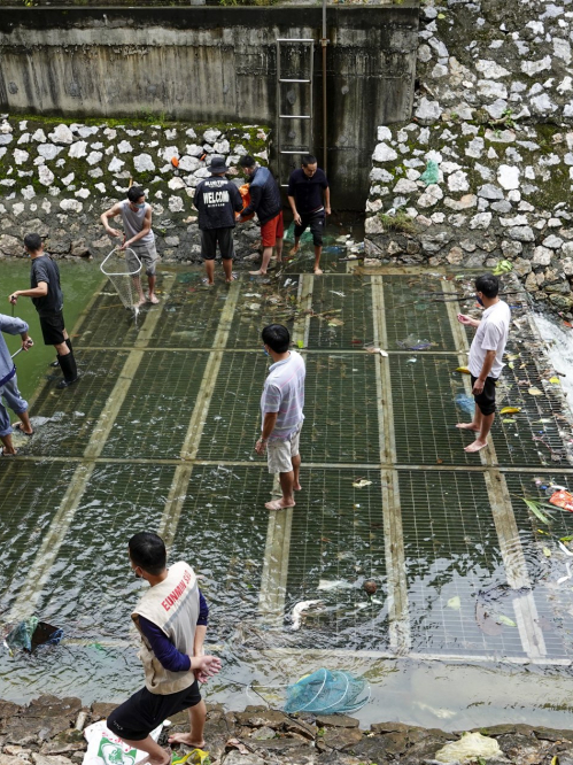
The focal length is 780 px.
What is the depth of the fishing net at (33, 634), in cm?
484.0
